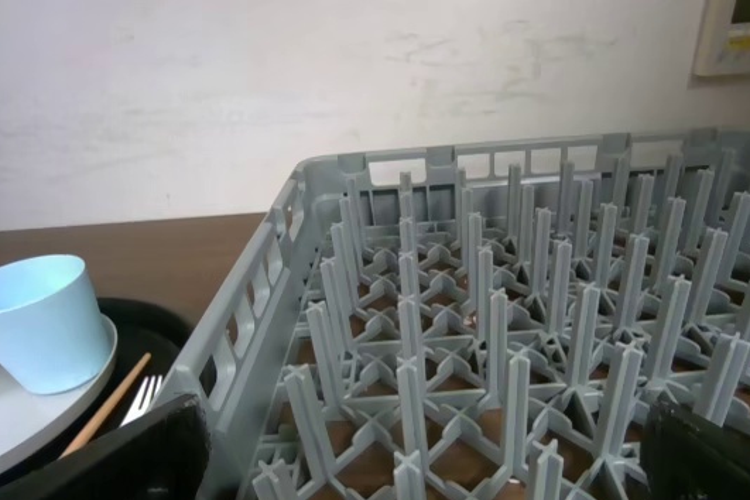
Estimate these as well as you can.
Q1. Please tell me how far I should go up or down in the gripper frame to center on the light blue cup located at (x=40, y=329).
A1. Down: 10.4 centimetres.

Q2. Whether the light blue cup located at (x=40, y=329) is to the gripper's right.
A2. no

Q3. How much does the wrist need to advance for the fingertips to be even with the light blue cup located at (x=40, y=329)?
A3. Approx. 18.5 centimetres.

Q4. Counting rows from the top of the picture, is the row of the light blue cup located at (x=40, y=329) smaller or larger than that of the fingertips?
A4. Smaller.

